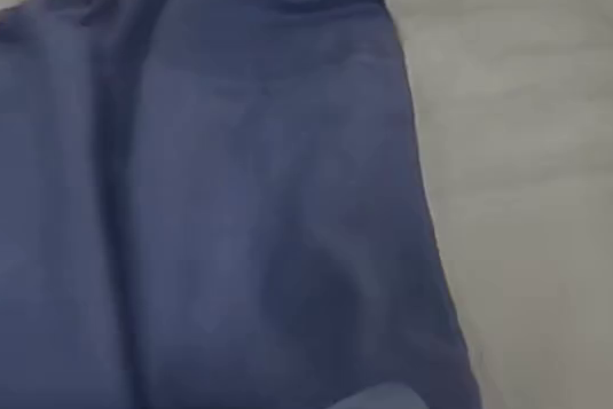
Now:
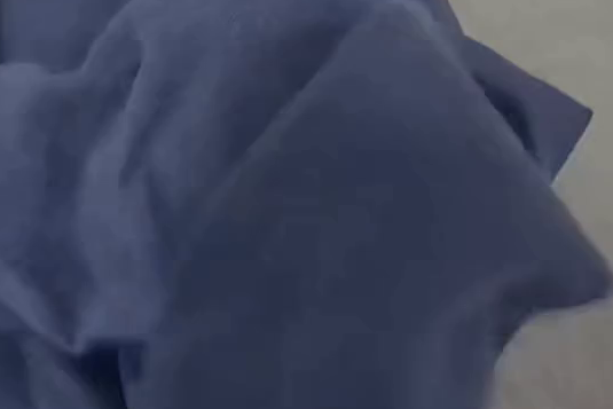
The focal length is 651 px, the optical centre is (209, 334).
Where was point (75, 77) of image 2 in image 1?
[191, 269]
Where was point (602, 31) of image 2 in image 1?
[552, 231]
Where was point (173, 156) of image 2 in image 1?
[257, 335]
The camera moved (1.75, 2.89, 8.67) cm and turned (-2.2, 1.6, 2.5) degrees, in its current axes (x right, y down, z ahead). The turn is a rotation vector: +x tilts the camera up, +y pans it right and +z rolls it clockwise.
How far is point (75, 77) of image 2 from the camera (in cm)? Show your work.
Same point in image 1: (191, 269)
Lens distortion: too large to triangulate
Depth ≈ 14.4 cm
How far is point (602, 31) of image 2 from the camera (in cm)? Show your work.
Same point in image 1: (552, 231)
Lens distortion: too large to triangulate
Depth ≈ 14.7 cm
